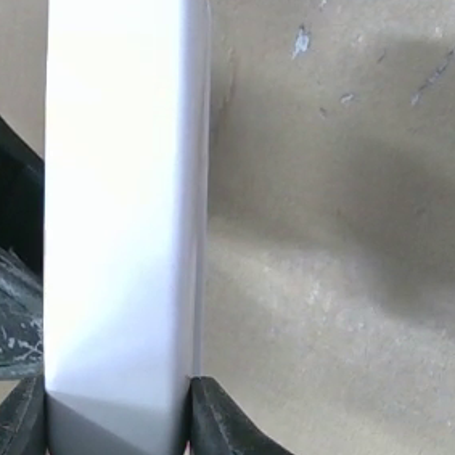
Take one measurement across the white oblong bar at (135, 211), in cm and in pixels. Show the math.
Actual size: about 2.9 cm
Endpoints: (46, 210), (205, 212)
Size in the image = sqrt((205 - 46)^2 + (212 - 210)^2) = 159 px
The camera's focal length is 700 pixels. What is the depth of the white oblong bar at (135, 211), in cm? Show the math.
Distance from the camera = focal length * actual size / size in the image = 700 * 2.9 / 159 = 12.8 cm
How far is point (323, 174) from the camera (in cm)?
20.9
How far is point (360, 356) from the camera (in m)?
0.21
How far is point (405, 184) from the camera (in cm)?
19.3
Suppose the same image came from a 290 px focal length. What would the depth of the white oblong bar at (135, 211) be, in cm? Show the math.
Distance from the camera = focal length * actual size / size in the image = 290 * 2.9 / 159 = 5.3 cm
